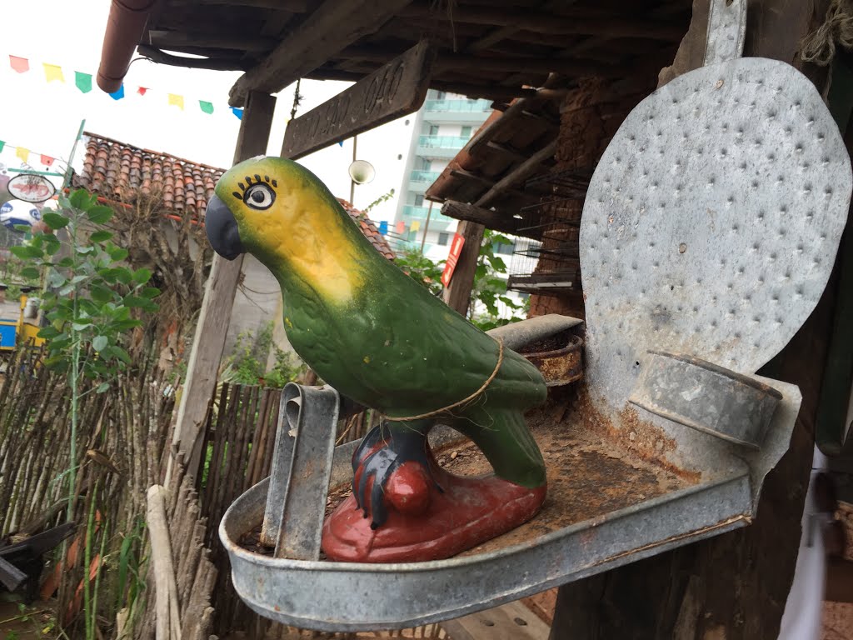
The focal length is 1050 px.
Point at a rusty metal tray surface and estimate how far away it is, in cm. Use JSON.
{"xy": [509, 550], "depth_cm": 62.1}
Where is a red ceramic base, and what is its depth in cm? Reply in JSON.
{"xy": [428, 517], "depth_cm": 64.6}
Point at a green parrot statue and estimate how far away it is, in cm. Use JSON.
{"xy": [376, 331], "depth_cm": 63.2}
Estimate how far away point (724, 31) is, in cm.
72.9
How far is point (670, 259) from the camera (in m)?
0.737
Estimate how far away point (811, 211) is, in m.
0.675
